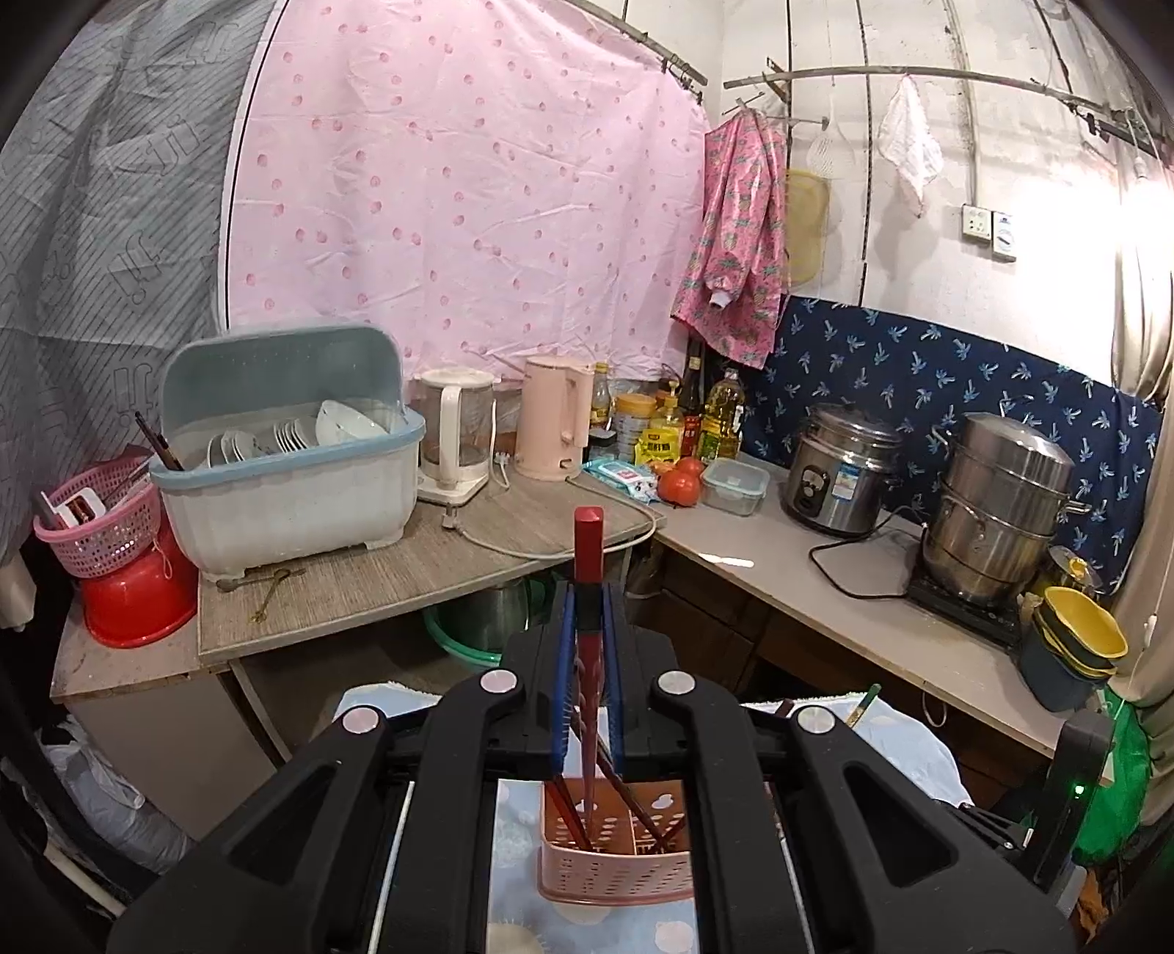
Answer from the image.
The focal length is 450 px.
1. Can you work out the 3D position of the rice cooker relative to the camera? Please use x right, y down, z forward and give the numbers in mm.
(542, -38, 842)
2. Where in 3D space is the pink kettle, relative to the camera? Use the camera axes x right, y down, z forward and give the answer in mm.
(-63, -173, 882)
